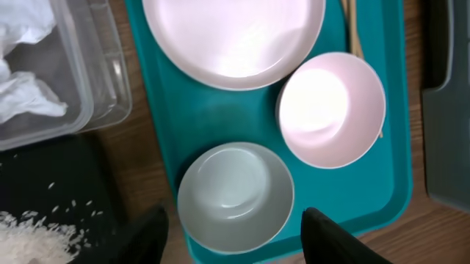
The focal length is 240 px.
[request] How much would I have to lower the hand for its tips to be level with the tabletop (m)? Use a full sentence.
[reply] The fingertips are 0.185 m off the tabletop.
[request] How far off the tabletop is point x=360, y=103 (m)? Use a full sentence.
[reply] Relative to the tabletop, the height of point x=360, y=103 is 0.034 m.
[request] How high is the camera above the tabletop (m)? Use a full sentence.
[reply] The camera is 0.273 m above the tabletop.
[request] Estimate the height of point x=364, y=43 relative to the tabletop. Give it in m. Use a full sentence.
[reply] Point x=364, y=43 is 0.000 m above the tabletop.
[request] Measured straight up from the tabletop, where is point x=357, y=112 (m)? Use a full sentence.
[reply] Point x=357, y=112 is 0.030 m above the tabletop.
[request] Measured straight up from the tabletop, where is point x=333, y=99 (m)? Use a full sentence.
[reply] Relative to the tabletop, the height of point x=333, y=99 is 0.016 m.
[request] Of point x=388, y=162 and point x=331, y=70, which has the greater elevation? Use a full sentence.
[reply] The one that's higher is point x=331, y=70.
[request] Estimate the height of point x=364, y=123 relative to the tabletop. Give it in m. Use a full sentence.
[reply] Relative to the tabletop, the height of point x=364, y=123 is 0.038 m.
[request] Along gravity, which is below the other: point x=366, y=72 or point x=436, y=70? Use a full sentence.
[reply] Of point x=366, y=72 and point x=436, y=70, point x=436, y=70 is lower.
